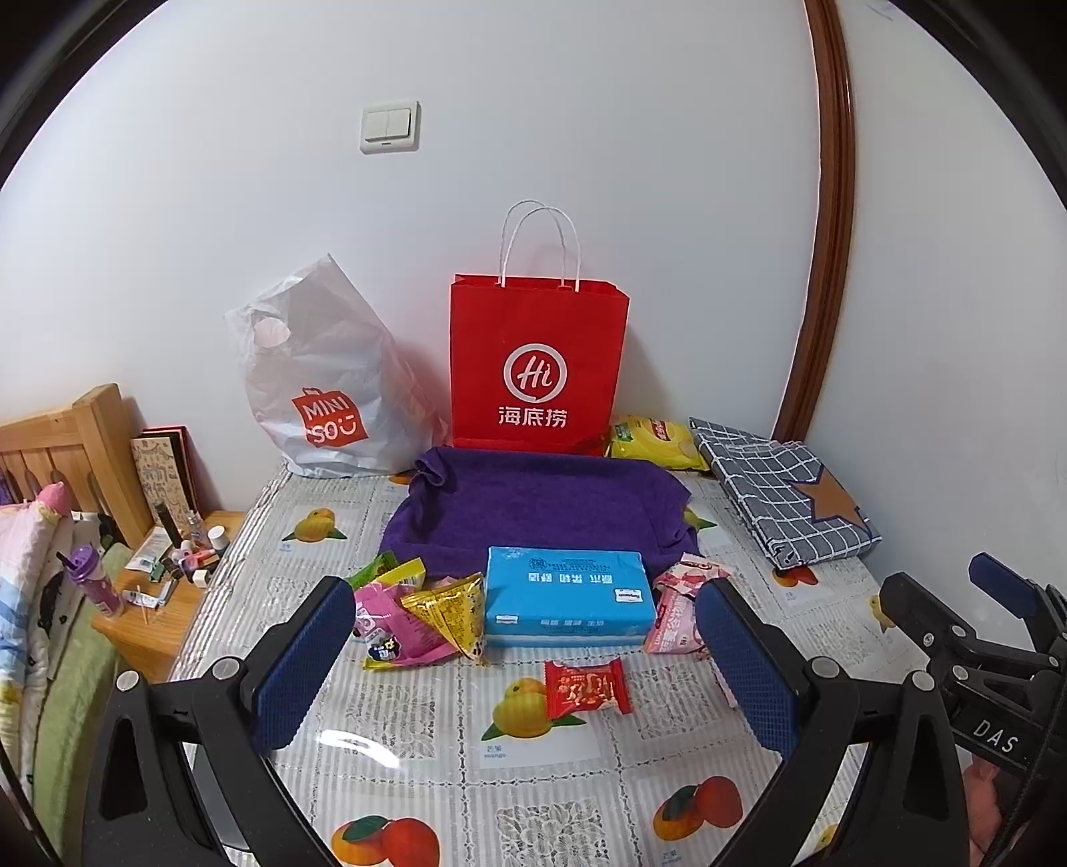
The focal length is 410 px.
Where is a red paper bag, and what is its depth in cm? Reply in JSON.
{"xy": [537, 363], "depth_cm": 52.8}
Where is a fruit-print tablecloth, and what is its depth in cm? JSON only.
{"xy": [414, 747], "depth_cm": 25.9}
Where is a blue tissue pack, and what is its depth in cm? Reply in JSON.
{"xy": [566, 596], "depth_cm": 34.6}
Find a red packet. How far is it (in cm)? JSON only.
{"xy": [587, 687], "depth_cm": 30.6}
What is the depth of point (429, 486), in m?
0.523
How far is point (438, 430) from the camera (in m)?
0.620
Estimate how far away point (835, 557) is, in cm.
45.7
